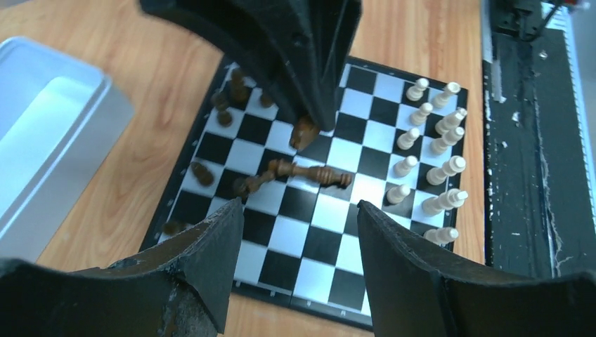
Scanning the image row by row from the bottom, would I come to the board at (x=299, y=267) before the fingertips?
Yes.
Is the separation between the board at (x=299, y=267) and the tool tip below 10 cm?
No.
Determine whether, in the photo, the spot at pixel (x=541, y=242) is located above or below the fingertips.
Below.
